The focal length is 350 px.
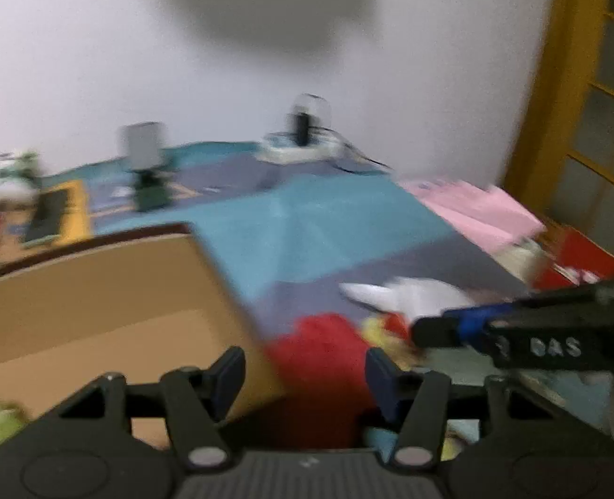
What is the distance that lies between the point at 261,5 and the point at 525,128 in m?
1.166

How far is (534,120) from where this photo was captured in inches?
45.32

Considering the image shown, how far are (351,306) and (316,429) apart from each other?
0.574ft

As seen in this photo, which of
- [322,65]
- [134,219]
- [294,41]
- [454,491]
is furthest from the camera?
[322,65]

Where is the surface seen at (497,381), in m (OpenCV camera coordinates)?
(0.053, 0.036, 0.083)

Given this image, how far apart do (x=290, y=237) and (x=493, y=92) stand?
3.245 feet

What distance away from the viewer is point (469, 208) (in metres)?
0.810

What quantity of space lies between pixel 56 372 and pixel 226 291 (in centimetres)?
20.9

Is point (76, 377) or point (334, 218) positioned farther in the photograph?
point (334, 218)

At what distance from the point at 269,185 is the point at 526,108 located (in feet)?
3.908

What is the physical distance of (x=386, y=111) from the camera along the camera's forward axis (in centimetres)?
84.0

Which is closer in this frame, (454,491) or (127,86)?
(454,491)

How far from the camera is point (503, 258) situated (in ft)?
2.292

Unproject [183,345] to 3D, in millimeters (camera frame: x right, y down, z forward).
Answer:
(-121, 93, 319)

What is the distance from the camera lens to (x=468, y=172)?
3.918ft

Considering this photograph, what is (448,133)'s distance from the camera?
3.302 ft

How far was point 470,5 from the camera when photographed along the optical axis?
73.2cm

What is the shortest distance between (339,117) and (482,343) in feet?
2.412

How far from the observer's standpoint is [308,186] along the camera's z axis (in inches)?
23.43

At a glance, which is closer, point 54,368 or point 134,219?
point 54,368

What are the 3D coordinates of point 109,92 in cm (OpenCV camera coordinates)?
(-34.7, -28.1, 50.2)

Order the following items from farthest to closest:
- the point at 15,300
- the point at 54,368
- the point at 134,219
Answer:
the point at 134,219
the point at 54,368
the point at 15,300

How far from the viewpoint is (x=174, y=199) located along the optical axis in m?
0.541
